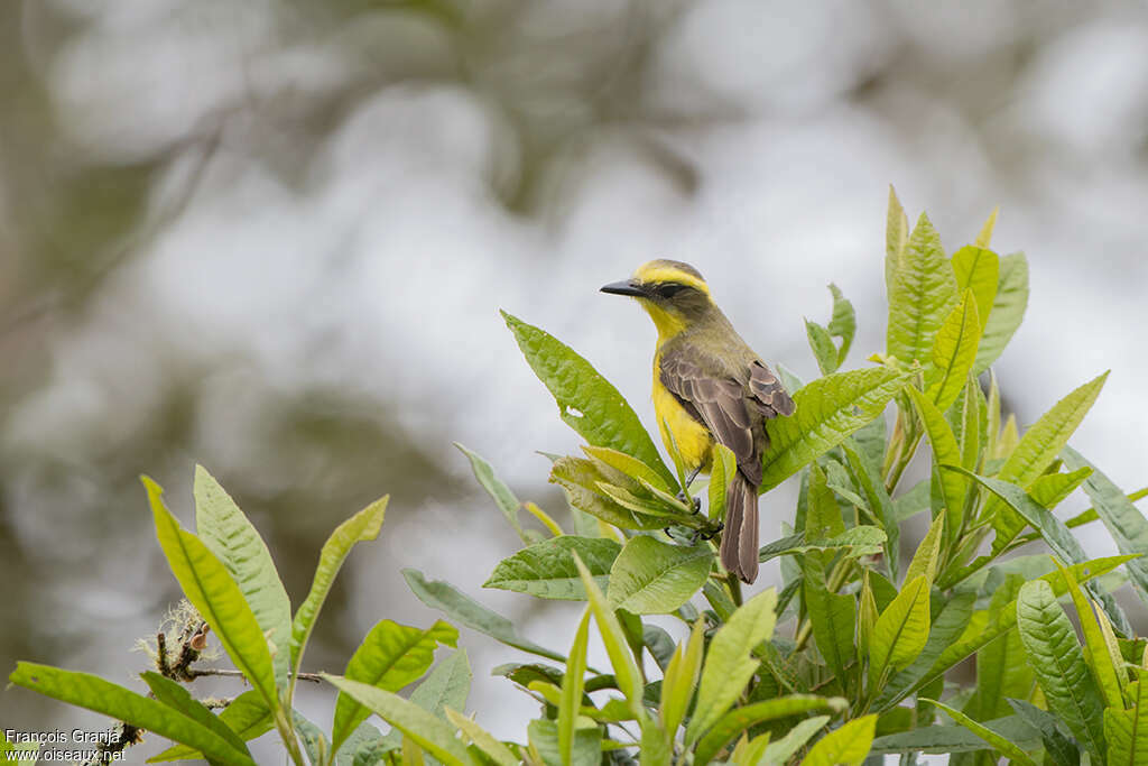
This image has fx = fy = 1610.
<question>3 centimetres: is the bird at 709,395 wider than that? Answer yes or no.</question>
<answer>Yes</answer>
